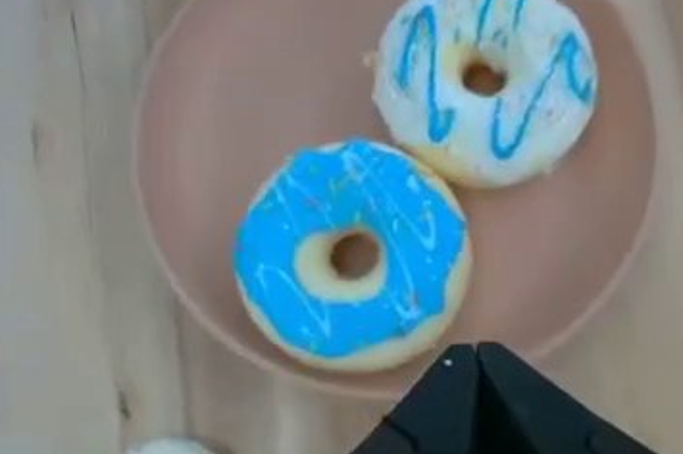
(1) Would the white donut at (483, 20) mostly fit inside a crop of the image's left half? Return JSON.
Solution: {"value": "no"}
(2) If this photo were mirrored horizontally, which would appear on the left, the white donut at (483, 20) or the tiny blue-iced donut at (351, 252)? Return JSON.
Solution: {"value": "the white donut"}
